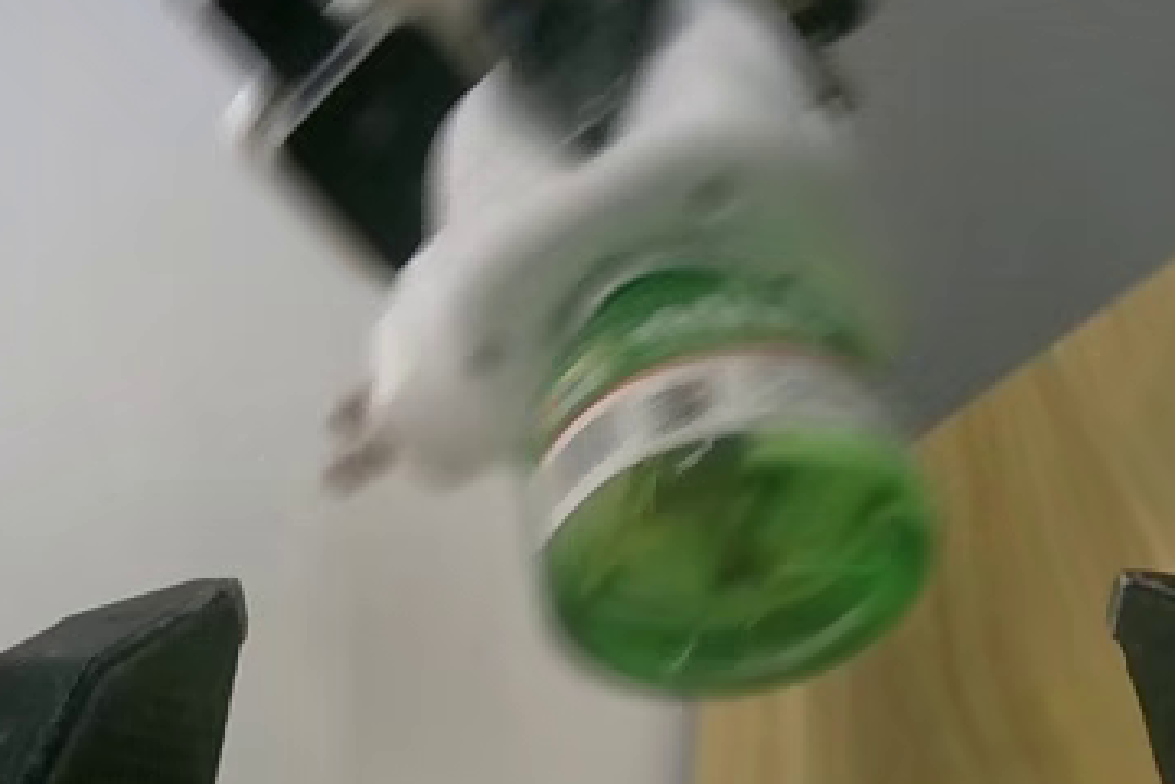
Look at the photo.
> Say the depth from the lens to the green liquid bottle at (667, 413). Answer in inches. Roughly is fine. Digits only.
5
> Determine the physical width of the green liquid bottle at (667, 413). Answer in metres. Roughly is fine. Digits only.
0.04
